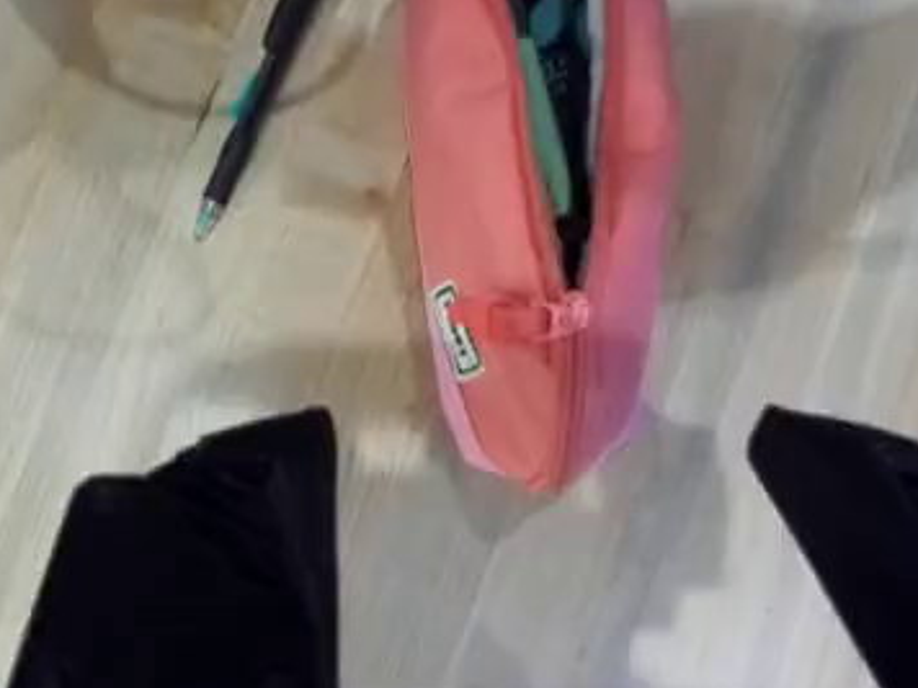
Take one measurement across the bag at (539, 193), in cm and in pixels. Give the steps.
Actual span ≈ 9.2 cm
Edges: (413, 193), (671, 193)
Span in the image = 671 − 413 = 258 px
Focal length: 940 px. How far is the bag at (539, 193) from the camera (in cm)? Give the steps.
Depth = focal length × actual span ÷ span in the image = 940 × 9.2 ÷ 258 = 33.5 cm
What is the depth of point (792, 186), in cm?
39.3
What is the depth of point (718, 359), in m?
0.389
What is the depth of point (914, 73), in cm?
39.5
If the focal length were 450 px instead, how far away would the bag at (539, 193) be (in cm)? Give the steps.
Depth = focal length × actual span ÷ span in the image = 450 × 9.2 ÷ 258 = 16.0 cm
